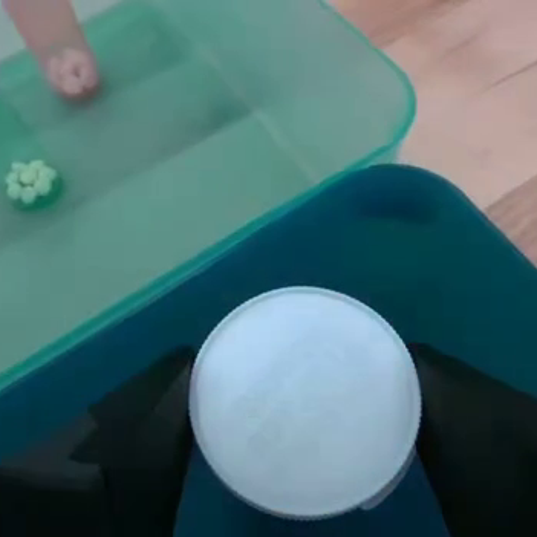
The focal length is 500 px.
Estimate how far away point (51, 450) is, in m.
0.06
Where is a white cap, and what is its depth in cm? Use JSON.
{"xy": [305, 384], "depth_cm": 10.0}
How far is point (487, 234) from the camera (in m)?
0.12
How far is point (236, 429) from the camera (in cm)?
9.8
